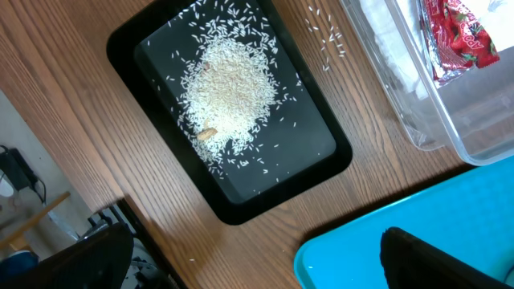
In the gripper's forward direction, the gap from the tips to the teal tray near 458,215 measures 20.5 centimeters.
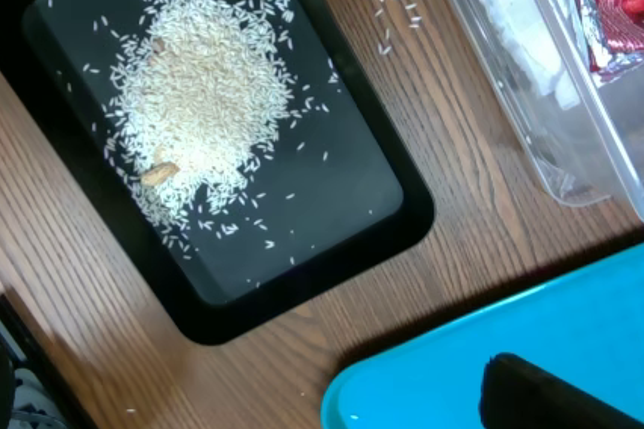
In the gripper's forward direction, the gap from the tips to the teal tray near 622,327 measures 20.4 centimeters.
